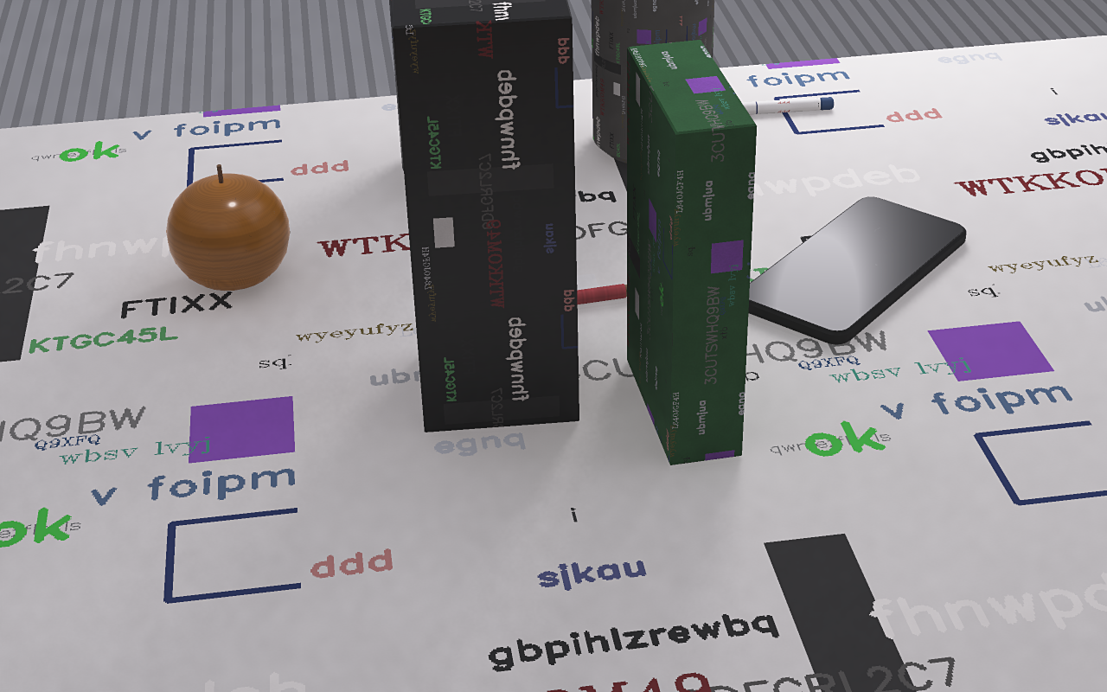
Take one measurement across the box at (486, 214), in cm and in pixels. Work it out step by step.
Actual size ≈ 7.5 cm
Endpoints: (407, 216), (575, 212)
Size in pixels = √((575 − 407)² + (216 − 212)²) = 168 px
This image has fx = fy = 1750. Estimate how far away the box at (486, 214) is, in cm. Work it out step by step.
Depth = focal length × actual size / size in pixels = 1750 × 7.5 / 168 = 78.1 cm
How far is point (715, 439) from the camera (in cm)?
81.3
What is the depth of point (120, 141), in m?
1.113
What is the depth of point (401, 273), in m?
0.968
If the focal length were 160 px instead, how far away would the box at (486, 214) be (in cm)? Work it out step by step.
Depth = focal length × actual size / size in pixels = 160 × 7.5 / 168 = 7.1 cm
